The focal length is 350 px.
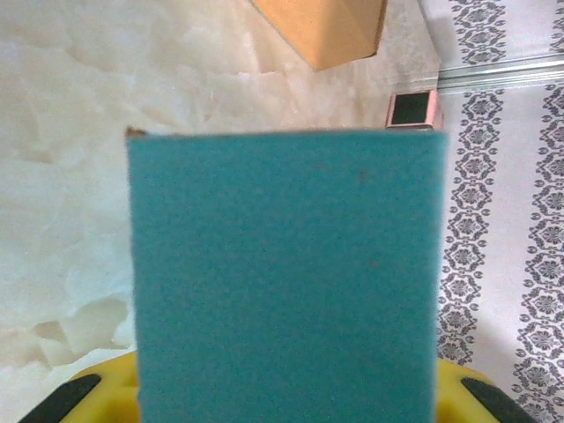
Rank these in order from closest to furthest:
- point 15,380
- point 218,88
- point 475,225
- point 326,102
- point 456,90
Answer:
point 15,380 → point 218,88 → point 326,102 → point 475,225 → point 456,90

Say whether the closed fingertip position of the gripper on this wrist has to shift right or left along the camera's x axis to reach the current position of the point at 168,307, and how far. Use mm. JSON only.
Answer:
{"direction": "left", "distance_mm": 17}

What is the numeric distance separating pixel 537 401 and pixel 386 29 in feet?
2.04

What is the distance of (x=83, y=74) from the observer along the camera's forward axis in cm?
14.2

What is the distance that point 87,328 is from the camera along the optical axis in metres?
0.15

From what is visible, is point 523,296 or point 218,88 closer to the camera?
point 218,88

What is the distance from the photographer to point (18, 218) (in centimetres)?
12.8

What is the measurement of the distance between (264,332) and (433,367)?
0.03 meters

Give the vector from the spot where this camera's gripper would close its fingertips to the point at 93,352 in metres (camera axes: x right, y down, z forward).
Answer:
(-0.084, 0.029, 0.063)

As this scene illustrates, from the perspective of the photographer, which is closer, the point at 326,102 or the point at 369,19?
the point at 369,19

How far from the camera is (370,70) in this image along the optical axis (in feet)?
1.26

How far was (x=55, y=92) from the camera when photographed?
13.4 cm

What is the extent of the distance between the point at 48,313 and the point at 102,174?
62mm

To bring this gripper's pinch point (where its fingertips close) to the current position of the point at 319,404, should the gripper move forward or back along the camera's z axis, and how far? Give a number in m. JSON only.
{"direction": "back", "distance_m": 0.042}

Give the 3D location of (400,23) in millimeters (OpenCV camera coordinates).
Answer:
(163, -251, 451)

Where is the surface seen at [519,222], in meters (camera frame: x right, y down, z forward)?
(0.438, 0.015, 0.617)

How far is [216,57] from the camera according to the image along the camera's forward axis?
20.0 cm

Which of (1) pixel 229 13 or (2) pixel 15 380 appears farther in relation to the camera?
(1) pixel 229 13

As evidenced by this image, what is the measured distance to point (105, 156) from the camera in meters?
0.15

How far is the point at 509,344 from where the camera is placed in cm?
59.4

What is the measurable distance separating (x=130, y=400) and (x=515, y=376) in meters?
0.72

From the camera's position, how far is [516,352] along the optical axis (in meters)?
0.59

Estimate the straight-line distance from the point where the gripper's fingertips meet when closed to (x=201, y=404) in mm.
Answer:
44

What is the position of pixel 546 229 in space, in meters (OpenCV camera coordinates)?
(0.468, 0.026, 0.593)

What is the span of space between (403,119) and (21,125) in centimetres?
40.0

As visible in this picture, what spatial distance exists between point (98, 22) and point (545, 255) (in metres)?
0.71

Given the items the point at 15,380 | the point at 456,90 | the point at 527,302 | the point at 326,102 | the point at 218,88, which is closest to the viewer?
the point at 15,380
